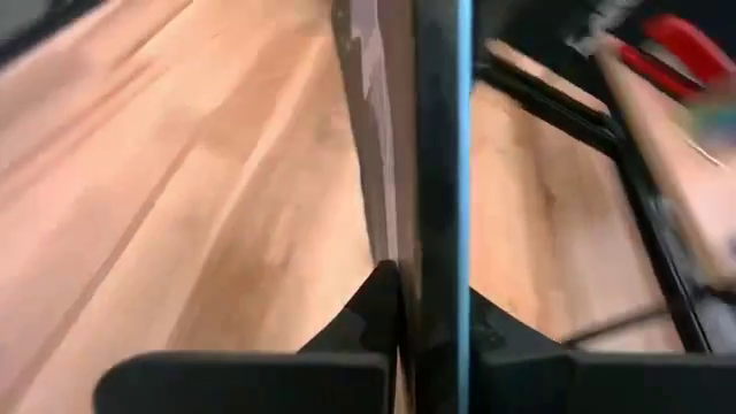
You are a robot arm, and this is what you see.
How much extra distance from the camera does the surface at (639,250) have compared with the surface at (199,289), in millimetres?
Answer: 273
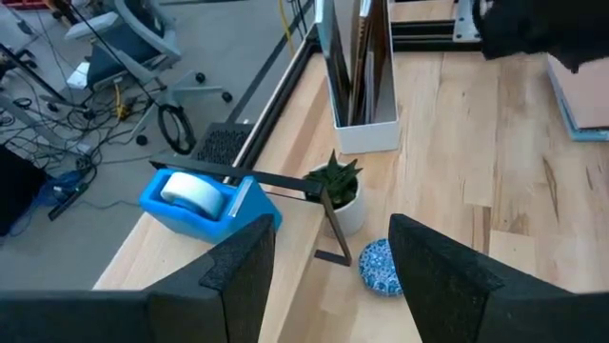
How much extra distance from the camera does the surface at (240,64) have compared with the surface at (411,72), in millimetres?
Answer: 1713
